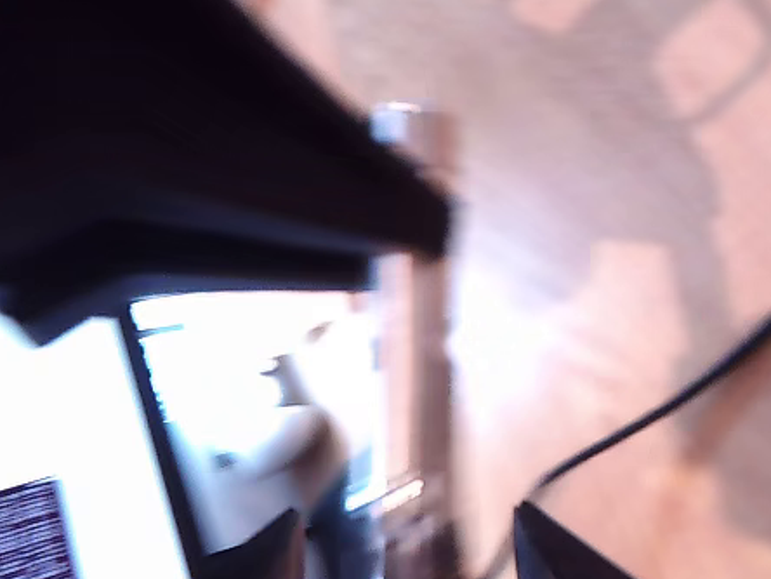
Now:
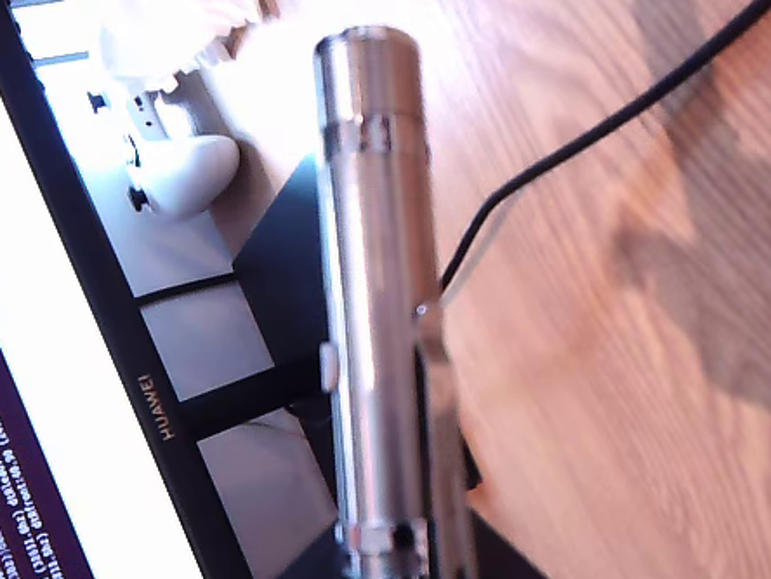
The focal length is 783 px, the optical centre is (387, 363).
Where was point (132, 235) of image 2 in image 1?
[218, 492]
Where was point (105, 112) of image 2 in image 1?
[205, 386]
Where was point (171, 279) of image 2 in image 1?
[249, 533]
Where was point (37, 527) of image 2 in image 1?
out of view
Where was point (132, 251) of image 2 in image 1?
[216, 507]
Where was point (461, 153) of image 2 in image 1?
[517, 436]
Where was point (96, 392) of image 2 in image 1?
out of view
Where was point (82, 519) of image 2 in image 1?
out of view
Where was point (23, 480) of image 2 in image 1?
out of view
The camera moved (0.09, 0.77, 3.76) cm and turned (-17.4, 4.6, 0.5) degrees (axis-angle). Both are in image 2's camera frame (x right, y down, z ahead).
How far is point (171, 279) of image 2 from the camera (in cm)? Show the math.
Match in image 1: (249, 533)
Lens distortion: small
Corrected for the turn = (249, 533) rotated by (17.4, -4.6, -0.5) degrees = (186, 295)
Parallax in y = 295 - 279 = 16 px
Pixels from centre = 295 - 363 = -68 px
Depth = (focal length * move down - pixels from centre * move ahead) / parallax = (783 * 0.77 - (-68) * 3.76) / 16 = (602.91 - (-255.68)) / 16 = 858.59 / 16 = 53.7 cm
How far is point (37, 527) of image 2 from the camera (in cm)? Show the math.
Match in image 1: out of view, so can't triangulate
Estimated depth ≈ 33.1 cm
